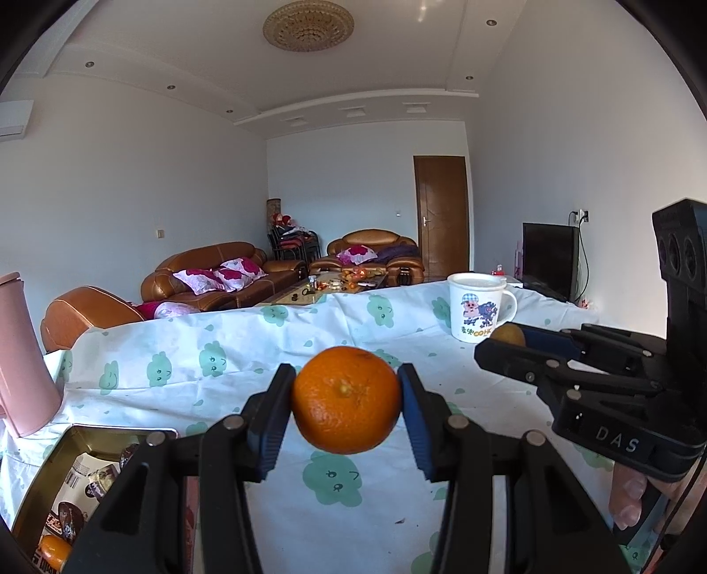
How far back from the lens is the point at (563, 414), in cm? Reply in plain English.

Seen from the camera, the point at (563, 414) lies at a depth of 7.3 centimeters.

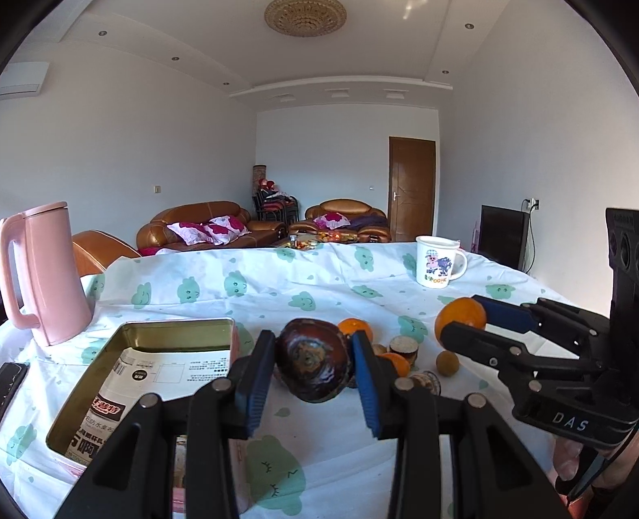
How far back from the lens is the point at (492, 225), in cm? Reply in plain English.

Seen from the camera, the point at (492, 225) lies at a depth of 169.3 centimeters.

